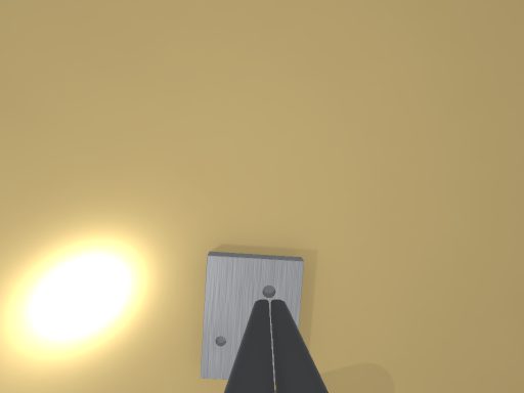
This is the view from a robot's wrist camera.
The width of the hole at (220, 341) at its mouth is 10 millimeters.
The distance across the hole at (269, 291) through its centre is 12 millimeters.
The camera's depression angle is 86 degrees.
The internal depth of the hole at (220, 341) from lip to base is 6 millimeters.
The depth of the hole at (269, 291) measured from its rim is 10 millimeters.
